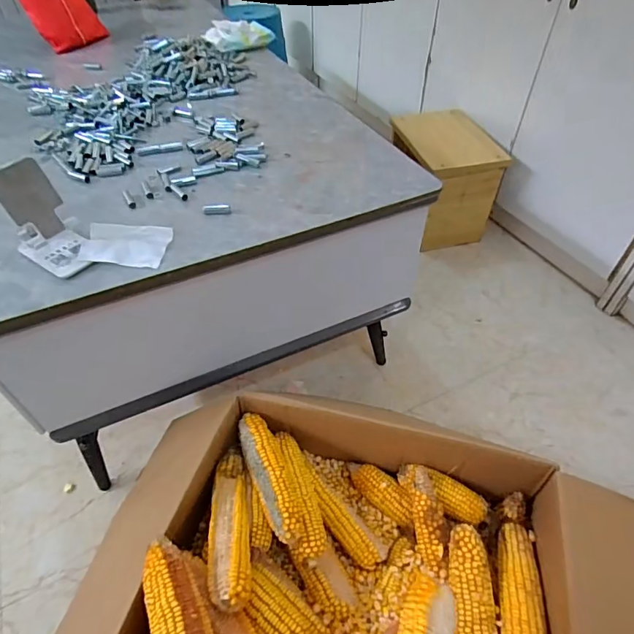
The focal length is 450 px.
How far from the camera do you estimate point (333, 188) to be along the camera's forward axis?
2.307ft

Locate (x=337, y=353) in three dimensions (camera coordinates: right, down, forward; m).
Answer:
(0.049, 0.088, 1.083)

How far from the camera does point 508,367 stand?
3.457 feet

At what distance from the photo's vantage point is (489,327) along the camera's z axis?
44.58 inches

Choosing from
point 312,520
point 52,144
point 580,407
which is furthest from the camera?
point 580,407

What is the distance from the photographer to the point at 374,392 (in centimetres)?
101.4

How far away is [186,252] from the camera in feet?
1.947

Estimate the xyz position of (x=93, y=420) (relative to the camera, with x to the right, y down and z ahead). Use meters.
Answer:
(-0.365, 0.169, 0.731)

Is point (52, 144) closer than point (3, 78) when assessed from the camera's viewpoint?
Yes

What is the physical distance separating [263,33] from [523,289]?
965mm

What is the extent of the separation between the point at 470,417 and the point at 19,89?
123.8cm

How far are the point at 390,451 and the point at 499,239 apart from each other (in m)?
0.961

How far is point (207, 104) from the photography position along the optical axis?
0.904 m

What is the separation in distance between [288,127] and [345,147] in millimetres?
129

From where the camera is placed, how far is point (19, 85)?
101.5cm

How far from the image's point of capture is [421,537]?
24.02 inches

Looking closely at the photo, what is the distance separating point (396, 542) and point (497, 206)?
107.9 cm

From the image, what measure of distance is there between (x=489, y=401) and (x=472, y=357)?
0.420ft

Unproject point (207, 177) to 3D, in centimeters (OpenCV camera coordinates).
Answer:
(-17.6, -22.6, 72.1)

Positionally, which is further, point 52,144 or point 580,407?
point 580,407

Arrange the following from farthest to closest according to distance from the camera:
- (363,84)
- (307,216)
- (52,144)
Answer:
(363,84)
(52,144)
(307,216)

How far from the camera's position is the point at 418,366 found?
105.6 centimetres

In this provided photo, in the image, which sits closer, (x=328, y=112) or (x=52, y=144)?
(x=52, y=144)
